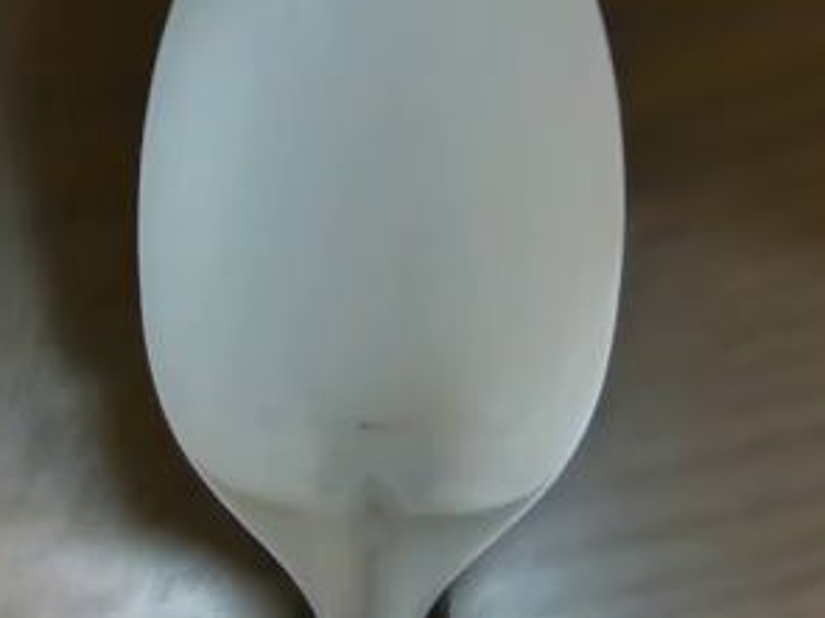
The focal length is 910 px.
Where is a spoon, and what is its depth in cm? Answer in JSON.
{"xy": [381, 216], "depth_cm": 6.7}
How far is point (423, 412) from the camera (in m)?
0.07
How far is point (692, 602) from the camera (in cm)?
9.0
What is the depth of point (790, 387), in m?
0.08
